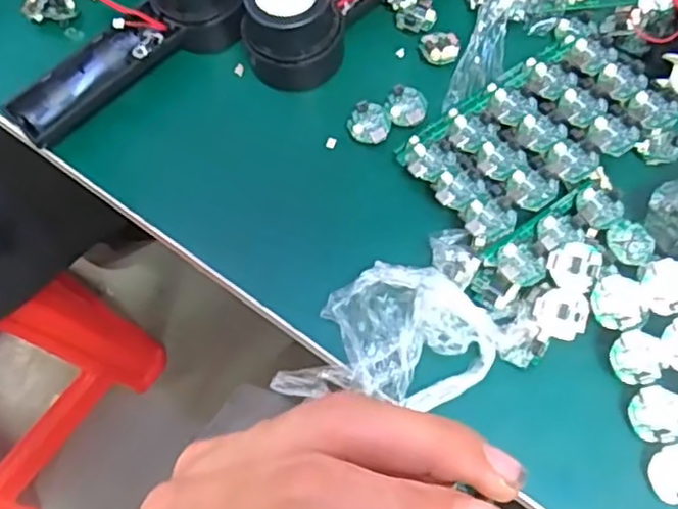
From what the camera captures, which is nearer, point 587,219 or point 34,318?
point 587,219

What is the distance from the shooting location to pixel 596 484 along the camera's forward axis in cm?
32.1

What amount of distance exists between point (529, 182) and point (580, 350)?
88mm

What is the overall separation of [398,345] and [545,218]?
3.96 inches

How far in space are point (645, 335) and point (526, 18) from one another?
202mm

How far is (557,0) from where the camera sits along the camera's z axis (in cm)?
40.1

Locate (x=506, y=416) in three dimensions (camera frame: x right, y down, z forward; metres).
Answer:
(0.083, 0.080, 0.334)

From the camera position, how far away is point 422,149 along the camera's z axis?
0.37 metres

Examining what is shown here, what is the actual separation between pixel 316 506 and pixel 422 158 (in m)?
0.24

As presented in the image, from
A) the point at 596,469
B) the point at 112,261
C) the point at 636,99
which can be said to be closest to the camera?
the point at 596,469

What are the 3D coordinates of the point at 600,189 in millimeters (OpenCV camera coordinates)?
(138, -34, 353)

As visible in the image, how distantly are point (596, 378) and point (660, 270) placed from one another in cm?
6.0

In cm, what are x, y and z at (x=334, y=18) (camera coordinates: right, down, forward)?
(-0.3, -13.6, 38.8)

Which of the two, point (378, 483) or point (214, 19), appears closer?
point (378, 483)

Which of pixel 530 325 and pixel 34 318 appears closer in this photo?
pixel 530 325

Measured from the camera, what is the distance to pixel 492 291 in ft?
1.13

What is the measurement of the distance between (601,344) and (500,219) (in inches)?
3.06

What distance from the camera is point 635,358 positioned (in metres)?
0.32

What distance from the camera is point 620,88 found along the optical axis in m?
0.36

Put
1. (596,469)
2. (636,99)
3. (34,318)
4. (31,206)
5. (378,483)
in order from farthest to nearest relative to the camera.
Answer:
(34,318), (31,206), (636,99), (596,469), (378,483)

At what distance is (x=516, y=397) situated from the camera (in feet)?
1.10

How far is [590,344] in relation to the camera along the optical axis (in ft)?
1.07

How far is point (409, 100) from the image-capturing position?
39.1cm
